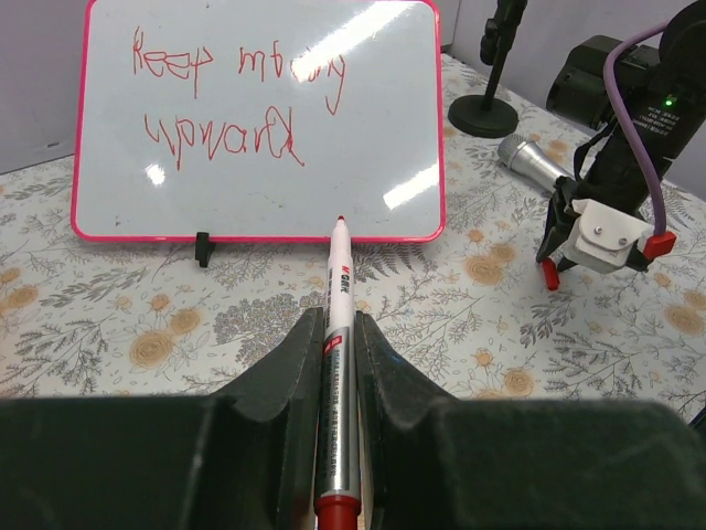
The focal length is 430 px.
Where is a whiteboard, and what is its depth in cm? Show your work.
Location: (241, 120)
Opposite edges: (78, 120), (440, 120)
Span in pixels = 440 - 78 = 362 px
Actual span ~ 41.5 cm
Distance from the camera = focal length * actual span / span in pixels = 430 * 41.5 / 362 = 49.3 cm
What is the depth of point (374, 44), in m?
0.506
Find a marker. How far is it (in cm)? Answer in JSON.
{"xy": [337, 483], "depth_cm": 9.0}
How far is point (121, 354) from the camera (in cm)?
40.9
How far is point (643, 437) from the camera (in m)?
0.032
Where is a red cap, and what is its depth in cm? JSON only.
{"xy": [337, 510], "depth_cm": 8.6}
